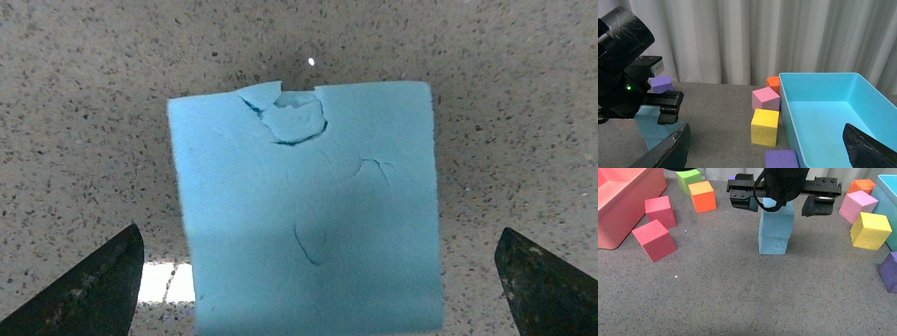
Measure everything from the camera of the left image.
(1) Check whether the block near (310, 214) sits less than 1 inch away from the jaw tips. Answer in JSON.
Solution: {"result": true}
